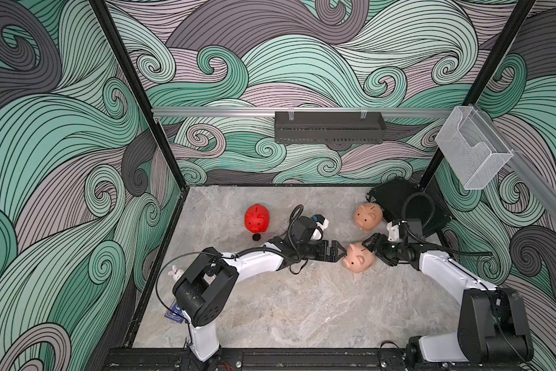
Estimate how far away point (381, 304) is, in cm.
86.8
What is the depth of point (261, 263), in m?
0.58
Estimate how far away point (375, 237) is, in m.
0.83
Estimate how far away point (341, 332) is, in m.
0.81
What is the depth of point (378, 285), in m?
0.92
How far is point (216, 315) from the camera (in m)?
0.50
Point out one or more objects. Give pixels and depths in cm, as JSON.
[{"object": "red piggy bank", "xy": [257, 219], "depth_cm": 100.3}]
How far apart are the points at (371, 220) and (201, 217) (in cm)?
72.4
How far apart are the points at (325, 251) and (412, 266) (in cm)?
24.0
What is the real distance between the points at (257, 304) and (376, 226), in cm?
56.2
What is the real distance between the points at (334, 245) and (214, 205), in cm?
63.6
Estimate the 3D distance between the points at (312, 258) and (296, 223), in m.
0.15
